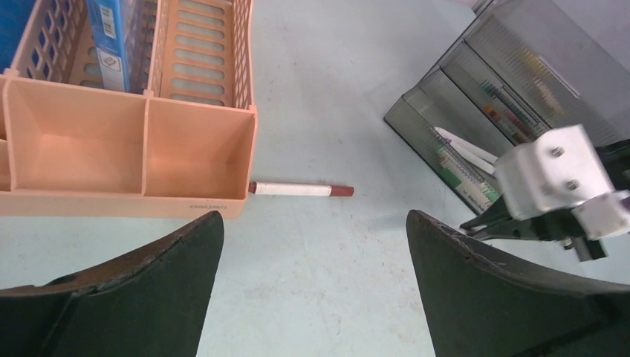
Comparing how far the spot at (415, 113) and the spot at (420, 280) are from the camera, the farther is the spot at (415, 113).
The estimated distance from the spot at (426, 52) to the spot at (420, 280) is 0.586 m.
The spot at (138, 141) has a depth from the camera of 0.276 m.
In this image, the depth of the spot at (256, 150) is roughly 0.360 m.
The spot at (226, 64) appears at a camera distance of 0.396 m.
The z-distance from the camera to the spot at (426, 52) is 0.613 m.
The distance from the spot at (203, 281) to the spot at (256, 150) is 0.248 m.
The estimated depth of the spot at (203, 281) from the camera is 0.124 m.
